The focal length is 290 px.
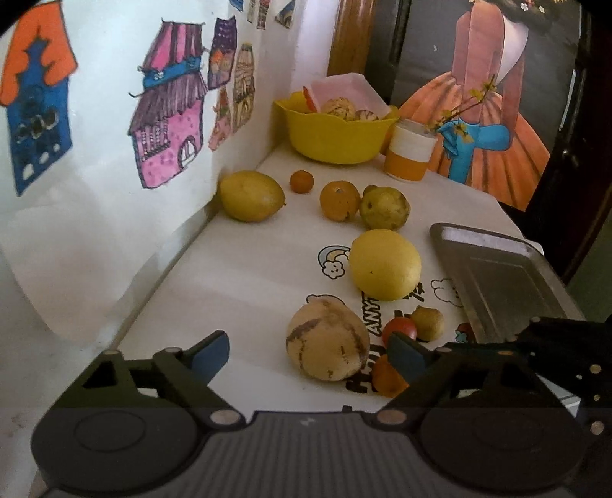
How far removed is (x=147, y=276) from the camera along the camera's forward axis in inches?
7.30

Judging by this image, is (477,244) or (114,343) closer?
(114,343)

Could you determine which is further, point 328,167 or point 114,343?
point 328,167

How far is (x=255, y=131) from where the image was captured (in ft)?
1.134

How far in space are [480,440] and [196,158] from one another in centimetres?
23.0

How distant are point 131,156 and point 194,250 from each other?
11.9 cm

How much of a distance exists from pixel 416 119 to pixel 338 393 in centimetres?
78.4

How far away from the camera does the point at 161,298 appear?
188 mm

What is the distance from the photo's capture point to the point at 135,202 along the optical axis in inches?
5.64

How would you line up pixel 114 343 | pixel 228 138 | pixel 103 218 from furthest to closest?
pixel 228 138 → pixel 114 343 → pixel 103 218

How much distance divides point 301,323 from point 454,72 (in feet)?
2.691

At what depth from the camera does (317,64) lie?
1.558 feet

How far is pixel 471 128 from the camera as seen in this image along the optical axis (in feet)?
2.183

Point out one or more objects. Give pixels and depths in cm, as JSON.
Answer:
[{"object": "streaked tan melon", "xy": [328, 340], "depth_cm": 14.5}]

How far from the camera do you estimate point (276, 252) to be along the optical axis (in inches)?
10.07

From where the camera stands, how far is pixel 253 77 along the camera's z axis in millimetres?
278

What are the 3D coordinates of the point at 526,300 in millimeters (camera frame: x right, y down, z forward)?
(256, 40, 257)

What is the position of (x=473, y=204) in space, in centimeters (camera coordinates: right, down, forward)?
(31.1, -11.5, 45.8)
